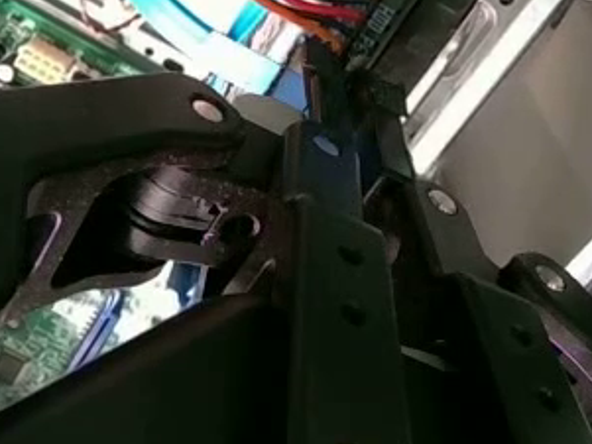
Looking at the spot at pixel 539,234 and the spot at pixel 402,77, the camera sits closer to the spot at pixel 402,77.
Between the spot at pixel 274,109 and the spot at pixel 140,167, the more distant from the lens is the spot at pixel 274,109.
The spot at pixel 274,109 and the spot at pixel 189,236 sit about 3 cm from each other.
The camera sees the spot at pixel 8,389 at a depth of 42 cm.
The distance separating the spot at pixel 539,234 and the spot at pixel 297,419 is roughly 18 cm.
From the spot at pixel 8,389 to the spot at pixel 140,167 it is 36 cm.
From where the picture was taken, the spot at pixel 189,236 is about 11 cm away.
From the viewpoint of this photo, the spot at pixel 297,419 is 7 cm away.
